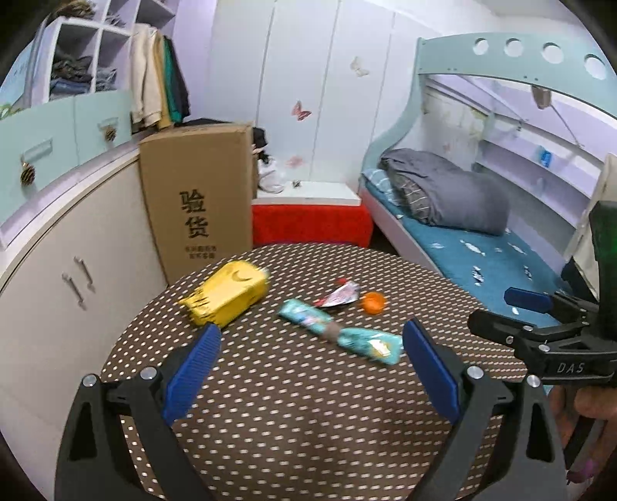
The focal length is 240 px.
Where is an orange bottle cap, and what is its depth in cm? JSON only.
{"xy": [373, 303], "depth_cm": 29.4}
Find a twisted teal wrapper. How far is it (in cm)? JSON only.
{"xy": [339, 331], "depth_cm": 24.6}
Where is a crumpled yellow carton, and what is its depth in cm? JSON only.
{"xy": [226, 295], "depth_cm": 23.3}
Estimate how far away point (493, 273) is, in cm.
90.2
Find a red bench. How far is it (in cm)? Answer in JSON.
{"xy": [310, 223], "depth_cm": 141.4}
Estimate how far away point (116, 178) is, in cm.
56.5
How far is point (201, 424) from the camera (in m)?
0.16
